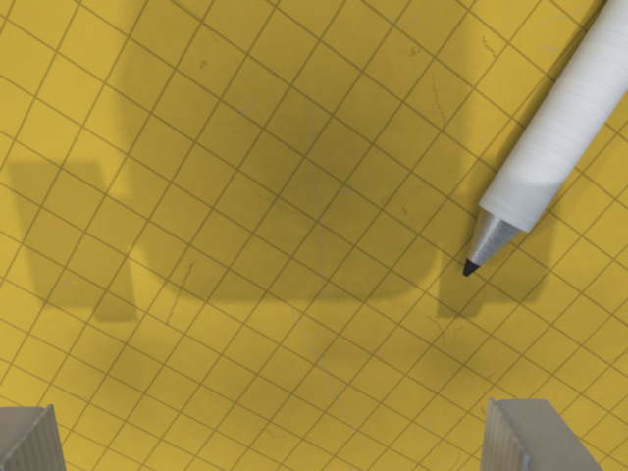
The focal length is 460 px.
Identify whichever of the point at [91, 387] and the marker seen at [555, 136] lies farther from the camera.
point at [91, 387]
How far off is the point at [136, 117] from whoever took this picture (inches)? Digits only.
4.4
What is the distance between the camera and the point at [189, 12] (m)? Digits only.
0.105
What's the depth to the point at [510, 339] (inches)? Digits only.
5.3
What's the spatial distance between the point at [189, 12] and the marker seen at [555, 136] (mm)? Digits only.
88
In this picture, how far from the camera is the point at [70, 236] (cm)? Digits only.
12.2
